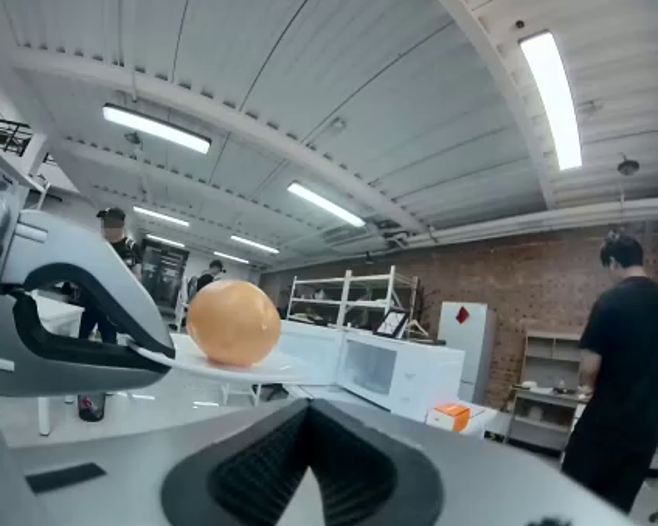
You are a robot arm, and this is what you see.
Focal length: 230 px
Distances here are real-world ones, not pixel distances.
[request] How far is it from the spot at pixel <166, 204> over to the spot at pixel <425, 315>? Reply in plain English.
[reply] It's about 5.28 metres.
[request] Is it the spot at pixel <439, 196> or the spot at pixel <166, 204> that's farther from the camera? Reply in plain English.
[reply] The spot at pixel <166, 204> is the farther one.
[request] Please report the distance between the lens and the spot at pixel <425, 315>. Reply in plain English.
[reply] The spot at pixel <425, 315> sits about 3.25 metres away.
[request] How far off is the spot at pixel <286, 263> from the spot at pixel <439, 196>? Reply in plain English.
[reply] 3.43 metres or so.
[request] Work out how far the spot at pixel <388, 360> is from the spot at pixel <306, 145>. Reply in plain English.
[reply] roughly 2.29 metres
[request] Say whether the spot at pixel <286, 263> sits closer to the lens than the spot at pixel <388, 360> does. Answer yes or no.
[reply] no
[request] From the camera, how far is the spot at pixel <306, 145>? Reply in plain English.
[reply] I'd estimate 2.42 metres.
